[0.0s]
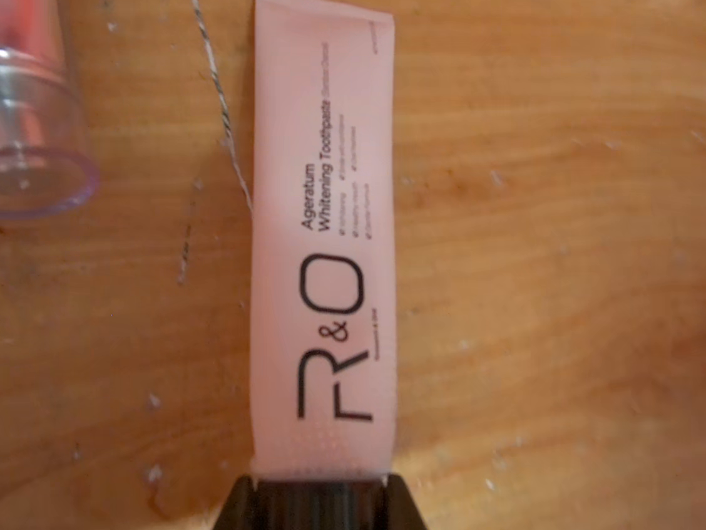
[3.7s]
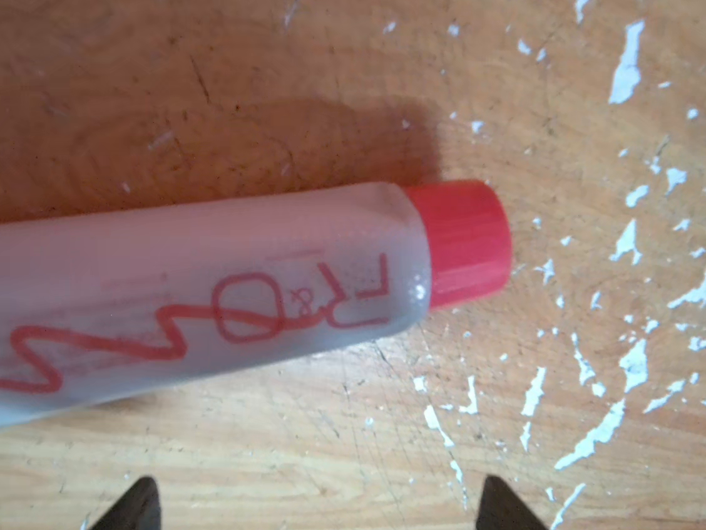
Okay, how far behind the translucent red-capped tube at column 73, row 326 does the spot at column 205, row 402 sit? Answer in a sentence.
Along the viewing axis, the spot at column 205, row 402 lies beyond the translucent red-capped tube at column 73, row 326 by 4.1 cm.
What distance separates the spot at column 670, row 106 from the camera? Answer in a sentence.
In camera coordinates, the spot at column 670, row 106 has a depth of 13.4 cm.
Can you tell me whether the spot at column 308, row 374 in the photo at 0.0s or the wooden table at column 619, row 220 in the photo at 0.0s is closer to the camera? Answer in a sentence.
Of the spot at column 308, row 374 in the photo at 0.0s and the wooden table at column 619, row 220 in the photo at 0.0s, the camera is closer to the spot at column 308, row 374 in the photo at 0.0s.
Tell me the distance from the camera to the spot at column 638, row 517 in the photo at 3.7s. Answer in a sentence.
From where the picture was taken, the spot at column 638, row 517 in the photo at 3.7s is about 22.7 cm away.
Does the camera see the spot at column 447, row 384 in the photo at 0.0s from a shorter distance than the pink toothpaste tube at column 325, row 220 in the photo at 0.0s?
Nope.
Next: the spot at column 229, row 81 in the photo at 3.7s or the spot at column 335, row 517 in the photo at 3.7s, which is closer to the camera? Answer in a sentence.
Comparing the spot at column 229, row 81 in the photo at 3.7s and the spot at column 335, row 517 in the photo at 3.7s, the smaller distance from the camera belongs to the spot at column 229, row 81 in the photo at 3.7s.
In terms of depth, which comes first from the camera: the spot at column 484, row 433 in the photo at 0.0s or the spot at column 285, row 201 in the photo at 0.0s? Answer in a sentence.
Out of the spot at column 484, row 433 in the photo at 0.0s and the spot at column 285, row 201 in the photo at 0.0s, closest to the camera is the spot at column 285, row 201 in the photo at 0.0s.
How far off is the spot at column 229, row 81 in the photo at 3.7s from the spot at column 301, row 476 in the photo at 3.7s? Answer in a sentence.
The straight-line distance between the spot at column 301, row 476 in the photo at 3.7s and the spot at column 229, row 81 in the photo at 3.7s is 11.1 cm.
